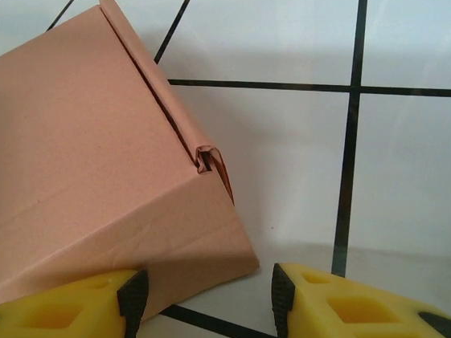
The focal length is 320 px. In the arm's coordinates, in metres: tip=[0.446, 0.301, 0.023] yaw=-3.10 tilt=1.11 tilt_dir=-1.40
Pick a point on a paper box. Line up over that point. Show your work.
Paper box: at (60, 170)
Going straight down, the gripper lands at: (205, 283)
Error right in the image ≈ -0.034 m
Error up in the image ≈ 0.025 m
Image right, in the arm's axes = (cos(yaw), sin(yaw)) = (cos(-3.10), sin(-3.10)) = (-0.999, -0.042)
Image up, in the arm's axes = (-sin(yaw), cos(yaw)) = (0.042, -0.999)
Move = error right * image right + error up * image up = -0.034 * (-0.999, -0.042) + 0.025 * (0.042, -0.999) = (0.035, -0.024) m
Goal = tip + move = (0.446, 0.301) + (0.035, -0.024) = (0.481, 0.277) m
Distance to move = sqrt(0.035^2 + (-0.024)^2) = 0.042 m
Already lined up (within 0.02 m)? 0.042 >= 0.02, so no
